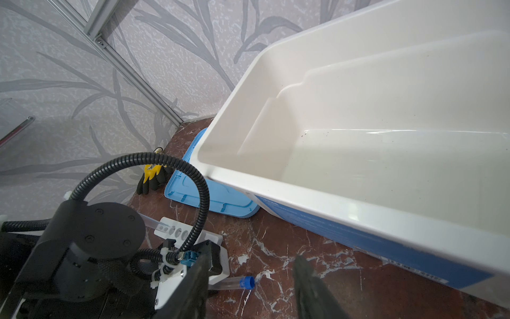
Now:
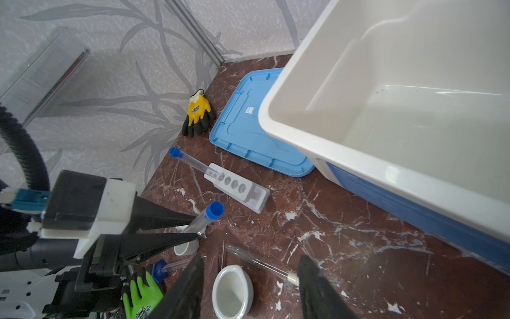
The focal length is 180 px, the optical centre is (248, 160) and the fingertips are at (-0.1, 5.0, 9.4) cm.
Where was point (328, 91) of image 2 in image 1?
[256, 137]
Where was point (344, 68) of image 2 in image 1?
[267, 119]
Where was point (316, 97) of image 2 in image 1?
[245, 142]
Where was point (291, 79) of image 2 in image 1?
[217, 129]
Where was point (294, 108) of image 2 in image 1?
[224, 153]
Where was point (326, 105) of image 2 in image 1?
[257, 148]
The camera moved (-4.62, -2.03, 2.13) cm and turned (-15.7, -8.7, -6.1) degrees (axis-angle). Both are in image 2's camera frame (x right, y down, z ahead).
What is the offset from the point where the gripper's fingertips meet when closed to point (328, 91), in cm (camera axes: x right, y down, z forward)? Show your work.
In image 1: (256, 137)
Lens distortion: small
With the camera's turn undone = (256, 137) rotated by (15.7, 8.7, 6.1) degrees = (291, 85)
Shift in x = 291 - 328 = -37 px
Pixels from centre = 291 - 248 = 43 px
Depth = (focal length * move right - pixels from centre * move ahead) / shift = (180 * (-4.62) - 43 * 2.13) / (-37) = (-831.6 - 91.59) / (-37) = -923.19 / (-37) = 25.0 cm
Right of the camera ≈ 11.2 cm
Down from the camera ≈ -9.0 cm
Offset = (right, down, depth) - fingertips = (11.2, -9.0, 25.0) - (-0.1, 5.0, 9.4) = (11.3, -14.0, 15.6) cm
Is that point where the fingertips would close? no
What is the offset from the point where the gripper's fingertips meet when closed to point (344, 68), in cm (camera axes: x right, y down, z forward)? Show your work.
In image 1: (267, 119)
Lens distortion: small
With the camera's turn undone = (267, 119) rotated by (15.7, 8.7, 6.1) degrees = (307, 64)
Shift in x = 307 - 344 = -37 px
Pixels from centre = 307 - 248 = 59 px
Depth = (focal length * move right - pixels from centre * move ahead) / shift = (180 * (-4.62) - 59 * 2.13) / (-37) = (-831.6 - 125.67) / (-37) = -957.27 / (-37) = 25.9 cm
Right of the camera ≈ 13.9 cm
Down from the camera ≈ -12.5 cm
Offset = (right, down, depth) - fingertips = (13.9, -12.5, 25.9) - (-0.1, 5.0, 9.4) = (14.0, -17.5, 16.5) cm
Is that point where the fingertips would close? no
